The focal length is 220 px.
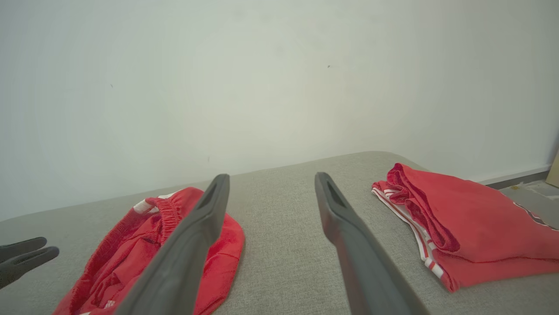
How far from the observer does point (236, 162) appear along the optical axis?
669 mm

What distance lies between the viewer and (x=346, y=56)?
1.893ft

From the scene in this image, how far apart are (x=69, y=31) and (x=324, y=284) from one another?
0.772m

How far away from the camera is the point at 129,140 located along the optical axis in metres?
0.607

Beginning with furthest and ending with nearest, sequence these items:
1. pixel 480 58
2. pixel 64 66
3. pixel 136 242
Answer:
pixel 480 58 → pixel 64 66 → pixel 136 242

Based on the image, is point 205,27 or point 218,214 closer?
point 218,214

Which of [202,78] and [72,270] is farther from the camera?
[202,78]

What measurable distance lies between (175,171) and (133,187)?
143 millimetres

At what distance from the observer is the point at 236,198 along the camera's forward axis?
39.2 cm

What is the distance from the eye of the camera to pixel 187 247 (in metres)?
0.067

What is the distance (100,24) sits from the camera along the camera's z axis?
499 millimetres

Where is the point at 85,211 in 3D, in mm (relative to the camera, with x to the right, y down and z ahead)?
(-388, 81, 417)

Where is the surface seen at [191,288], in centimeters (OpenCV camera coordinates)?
(-2.7, 3.6, 6.4)

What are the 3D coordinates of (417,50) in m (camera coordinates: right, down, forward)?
(0.382, -0.334, 0.582)

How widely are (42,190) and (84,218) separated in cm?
43.2

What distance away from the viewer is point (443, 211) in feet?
0.792

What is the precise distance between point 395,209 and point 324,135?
0.393 meters

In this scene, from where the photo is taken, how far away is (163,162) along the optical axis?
2.113 ft

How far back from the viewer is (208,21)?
0.521 metres

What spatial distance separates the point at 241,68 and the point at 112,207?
0.440 metres

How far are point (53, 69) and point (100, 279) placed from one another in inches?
24.71

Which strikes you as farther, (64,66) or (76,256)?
(64,66)

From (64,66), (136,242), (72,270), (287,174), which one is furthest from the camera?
(64,66)
